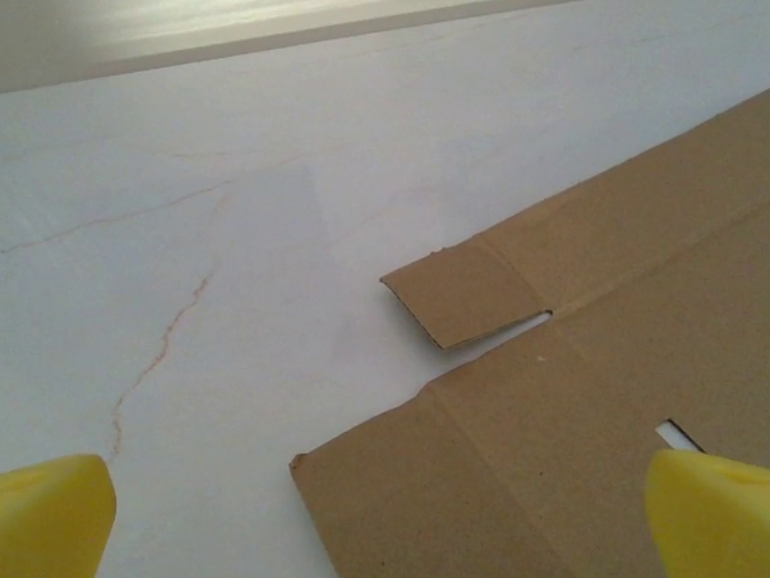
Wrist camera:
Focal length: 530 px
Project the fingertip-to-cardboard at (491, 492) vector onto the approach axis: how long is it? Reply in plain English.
The approach-axis offset between the TCP and the cardboard is 4.7 cm.
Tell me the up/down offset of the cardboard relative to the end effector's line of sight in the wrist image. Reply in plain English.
The vertical component of the cardboard's offset from the gripper axis, in the wrist image, is 5.3 cm down.
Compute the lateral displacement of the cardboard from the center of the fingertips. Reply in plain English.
The arm's lateral step to align the jaws with the cardboard is 3.5 cm to the right.
